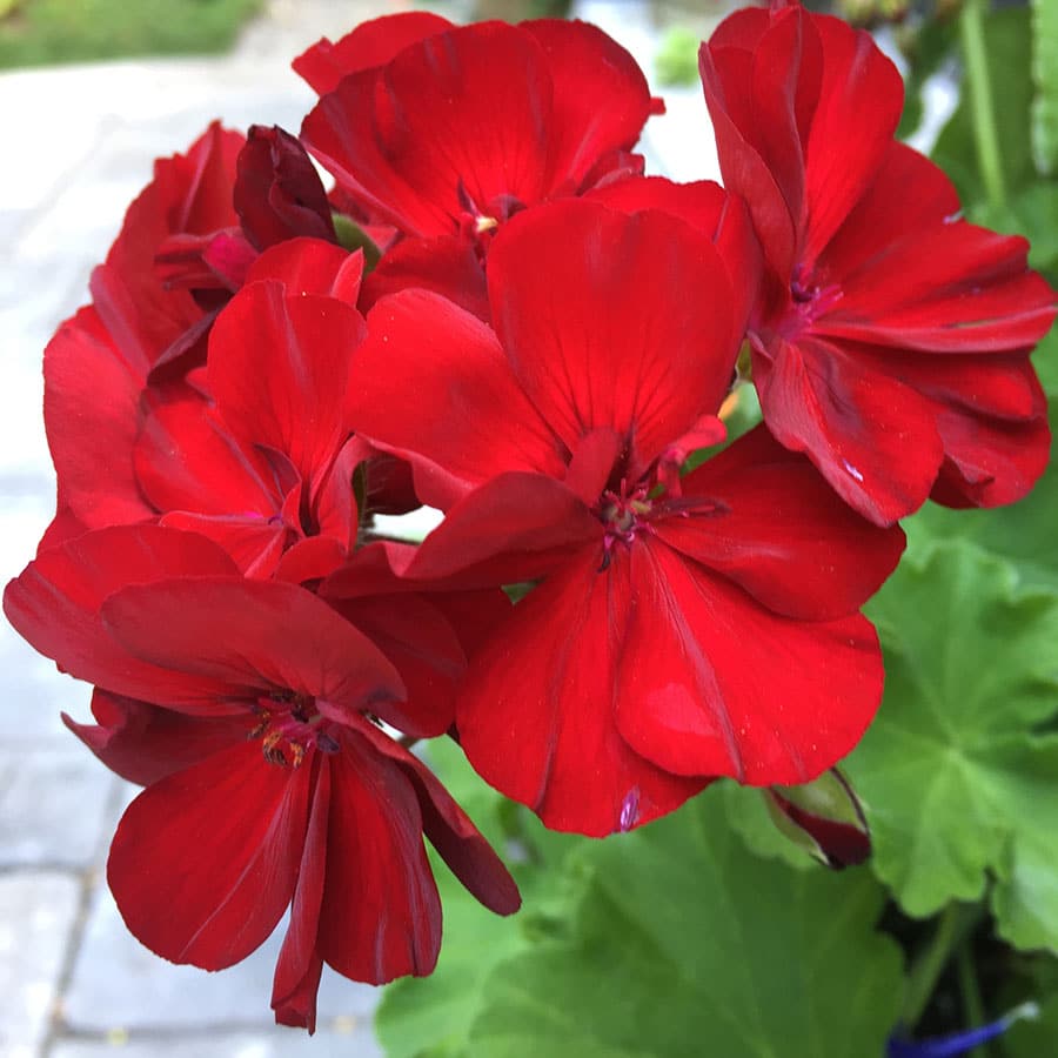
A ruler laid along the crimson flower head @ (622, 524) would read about 2.0 inches.
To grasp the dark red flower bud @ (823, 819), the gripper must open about 0.3 inches.
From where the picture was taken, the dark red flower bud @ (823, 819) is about 6.7 inches away.
